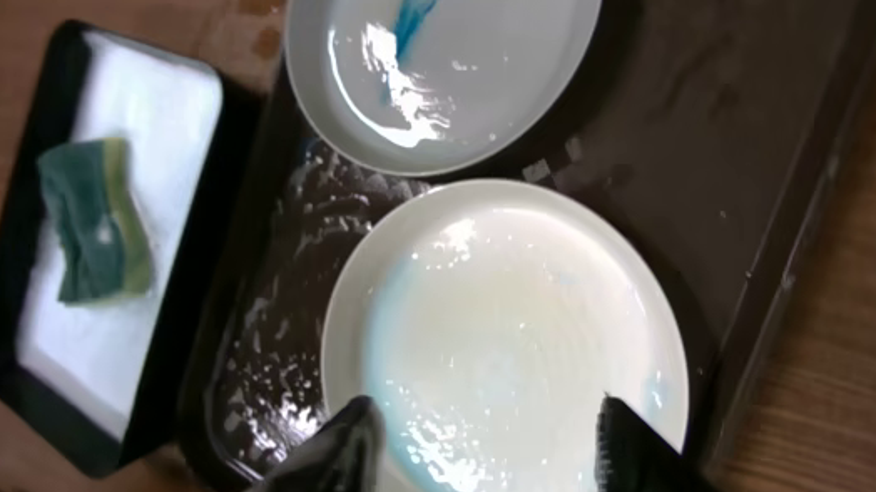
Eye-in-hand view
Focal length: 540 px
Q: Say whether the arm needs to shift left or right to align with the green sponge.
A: left
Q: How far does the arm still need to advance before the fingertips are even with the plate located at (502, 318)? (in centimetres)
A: 15.8
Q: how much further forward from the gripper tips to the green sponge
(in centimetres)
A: 25.8
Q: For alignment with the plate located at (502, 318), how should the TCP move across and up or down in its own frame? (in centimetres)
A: 0.6 to the right, then 8.7 down
